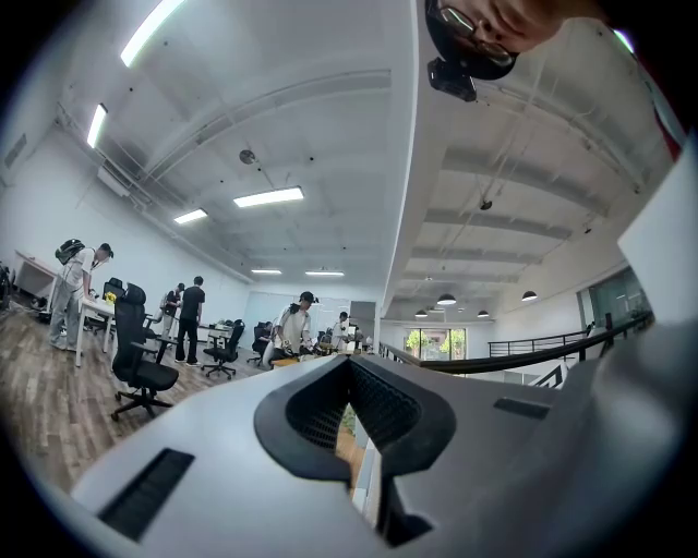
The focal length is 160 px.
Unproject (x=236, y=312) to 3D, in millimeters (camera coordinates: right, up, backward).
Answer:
(-4433, -1416, -5653)

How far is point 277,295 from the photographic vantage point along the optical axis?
6102mm

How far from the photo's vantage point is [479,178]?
87.76 inches

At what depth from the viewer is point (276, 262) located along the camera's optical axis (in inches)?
253.69

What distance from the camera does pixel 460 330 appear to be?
541.8 centimetres

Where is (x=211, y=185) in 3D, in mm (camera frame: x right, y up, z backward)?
(-3103, 2038, -2778)

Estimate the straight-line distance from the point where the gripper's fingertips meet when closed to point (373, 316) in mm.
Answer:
5714

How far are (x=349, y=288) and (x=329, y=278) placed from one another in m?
0.856

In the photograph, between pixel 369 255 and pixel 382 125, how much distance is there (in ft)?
12.783

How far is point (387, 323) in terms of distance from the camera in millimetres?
5883

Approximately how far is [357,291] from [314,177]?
413.8cm

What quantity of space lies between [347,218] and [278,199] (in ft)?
6.321

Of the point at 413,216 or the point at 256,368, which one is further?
the point at 256,368

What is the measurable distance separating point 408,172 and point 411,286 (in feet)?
18.893

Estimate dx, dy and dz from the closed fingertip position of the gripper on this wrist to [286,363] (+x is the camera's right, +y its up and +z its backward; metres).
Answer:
(-0.675, -0.874, -1.456)

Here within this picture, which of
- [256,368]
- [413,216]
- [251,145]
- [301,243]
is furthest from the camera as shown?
[301,243]

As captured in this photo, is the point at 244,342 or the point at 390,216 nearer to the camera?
the point at 390,216

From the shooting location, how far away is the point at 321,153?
7.442 feet

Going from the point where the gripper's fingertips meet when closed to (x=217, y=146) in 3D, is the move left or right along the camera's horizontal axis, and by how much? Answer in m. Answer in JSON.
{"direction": "left", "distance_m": 2.288}

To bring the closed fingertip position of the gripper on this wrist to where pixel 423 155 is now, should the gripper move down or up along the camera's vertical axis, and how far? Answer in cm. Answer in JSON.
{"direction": "up", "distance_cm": 80.1}

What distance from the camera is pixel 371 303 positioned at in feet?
18.934

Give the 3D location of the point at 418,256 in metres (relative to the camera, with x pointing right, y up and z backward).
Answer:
(2.074, 0.592, -4.725)

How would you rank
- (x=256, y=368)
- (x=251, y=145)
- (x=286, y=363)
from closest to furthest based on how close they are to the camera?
(x=286, y=363) < (x=251, y=145) < (x=256, y=368)

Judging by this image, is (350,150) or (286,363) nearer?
(286,363)

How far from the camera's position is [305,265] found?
6.504 metres

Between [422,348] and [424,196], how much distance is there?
5.730m

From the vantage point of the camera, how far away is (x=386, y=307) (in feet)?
17.830
